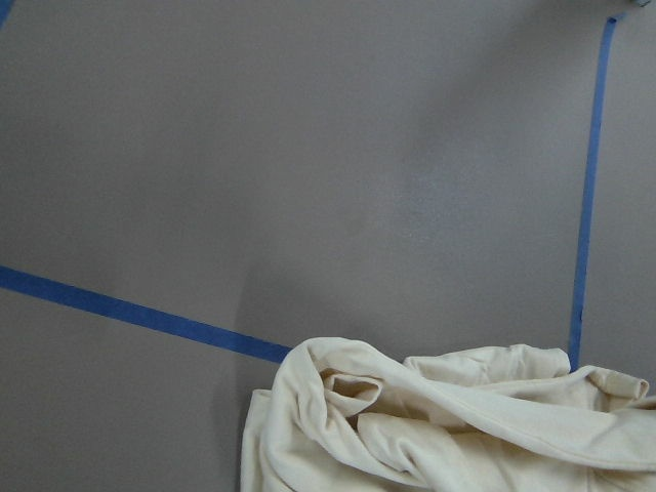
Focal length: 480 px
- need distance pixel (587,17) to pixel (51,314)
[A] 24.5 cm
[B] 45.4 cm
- [B] 45.4 cm
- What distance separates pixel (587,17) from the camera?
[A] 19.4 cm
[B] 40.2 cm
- [B] 40.2 cm
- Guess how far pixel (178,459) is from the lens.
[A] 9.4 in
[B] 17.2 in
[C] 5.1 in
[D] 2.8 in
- [A] 9.4 in
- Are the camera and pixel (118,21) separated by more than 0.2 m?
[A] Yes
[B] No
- [A] Yes
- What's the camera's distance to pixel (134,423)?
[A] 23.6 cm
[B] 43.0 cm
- [A] 23.6 cm
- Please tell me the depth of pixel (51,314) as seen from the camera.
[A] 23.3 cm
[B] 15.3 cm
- [A] 23.3 cm
